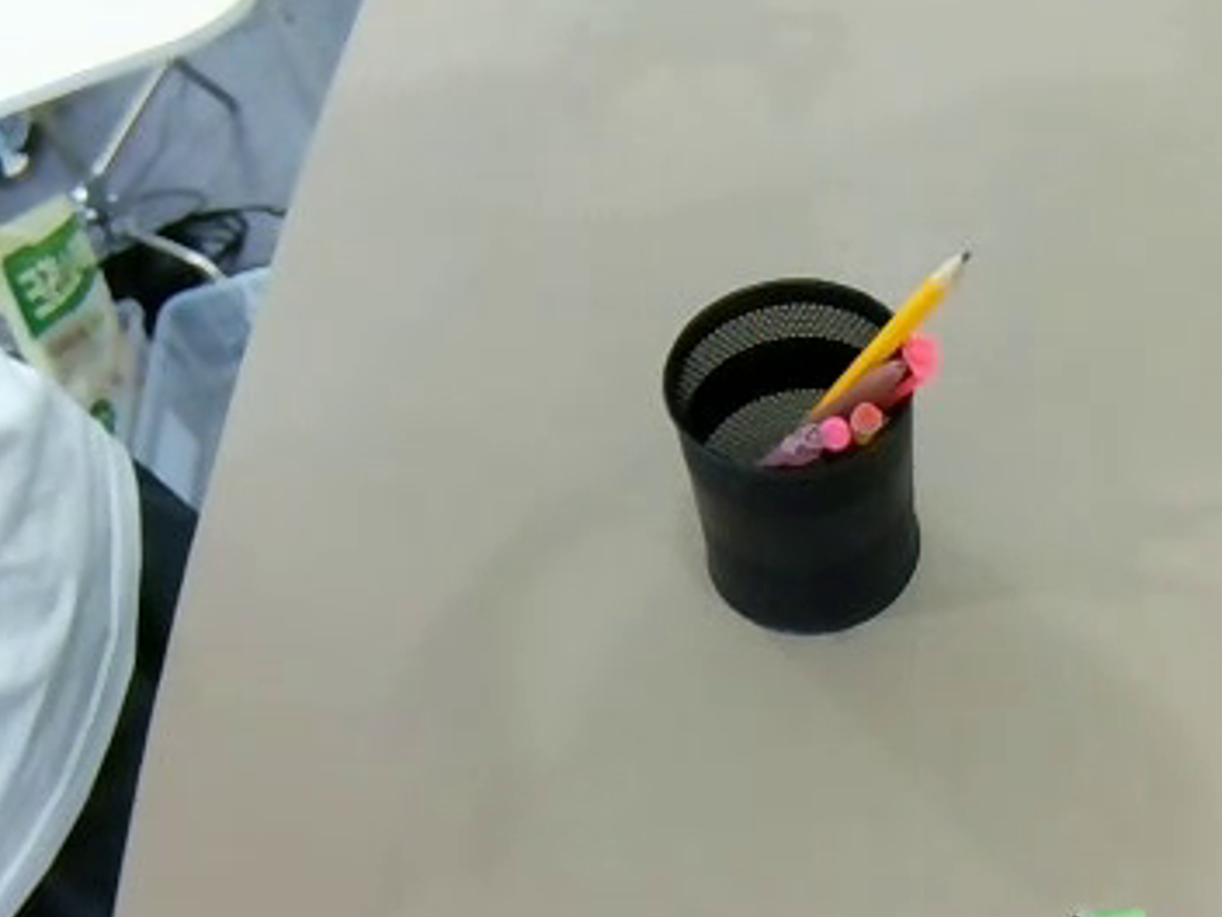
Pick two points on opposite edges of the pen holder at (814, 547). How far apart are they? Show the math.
Real size: about 12.5 cm
Edge pixels: (759, 285), (844, 625)
Size in pixels = sqrt((844 - 759)^2 + (625 - 285)^2) = 350 px
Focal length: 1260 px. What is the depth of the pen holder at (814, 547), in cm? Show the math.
Distance = focal length * real size / size in pixels = 1260 * 12.5 / 350 = 45.0 cm
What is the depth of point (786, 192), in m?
0.59
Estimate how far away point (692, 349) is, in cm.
41.3
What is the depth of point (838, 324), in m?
0.42
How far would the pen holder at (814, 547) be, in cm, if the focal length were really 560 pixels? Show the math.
Distance = focal length * real size / size in pixels = 560 * 12.5 / 350 = 20.0 cm
